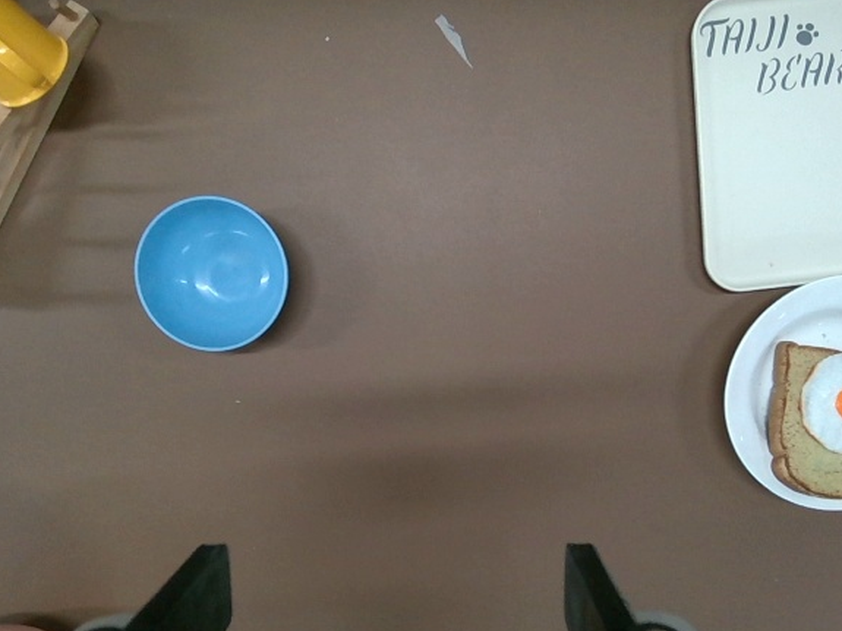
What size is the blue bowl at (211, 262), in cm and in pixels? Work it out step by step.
Real size ≈ 13.5 cm
Opposite edges: (211, 196), (211, 350)
Size in pixels = 350 − 196 = 154 px
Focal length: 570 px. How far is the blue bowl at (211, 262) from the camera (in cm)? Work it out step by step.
Depth = focal length × real size / size in pixels = 570 × 13.5 / 154 = 50.0 cm
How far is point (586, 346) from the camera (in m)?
0.545
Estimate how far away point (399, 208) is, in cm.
53.2
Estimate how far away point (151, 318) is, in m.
0.495
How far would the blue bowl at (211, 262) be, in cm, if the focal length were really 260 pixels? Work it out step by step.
Depth = focal length × real size / size in pixels = 260 × 13.5 / 154 = 22.8 cm
